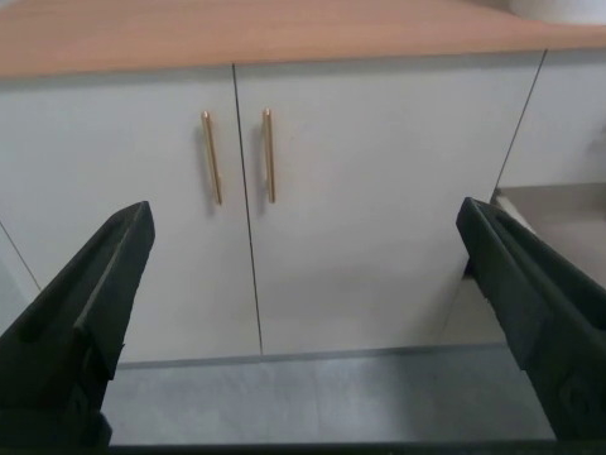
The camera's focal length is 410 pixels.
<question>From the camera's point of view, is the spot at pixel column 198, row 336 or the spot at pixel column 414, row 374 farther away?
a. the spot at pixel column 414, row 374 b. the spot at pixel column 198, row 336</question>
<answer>a. the spot at pixel column 414, row 374</answer>
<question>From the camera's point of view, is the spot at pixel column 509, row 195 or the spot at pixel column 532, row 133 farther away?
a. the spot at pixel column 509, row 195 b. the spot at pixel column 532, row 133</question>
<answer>a. the spot at pixel column 509, row 195</answer>
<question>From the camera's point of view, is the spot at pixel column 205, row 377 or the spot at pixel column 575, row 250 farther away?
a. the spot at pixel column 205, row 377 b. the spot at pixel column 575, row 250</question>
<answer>a. the spot at pixel column 205, row 377</answer>
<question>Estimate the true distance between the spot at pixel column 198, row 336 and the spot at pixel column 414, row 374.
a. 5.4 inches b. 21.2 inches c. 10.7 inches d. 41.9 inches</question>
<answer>b. 21.2 inches</answer>
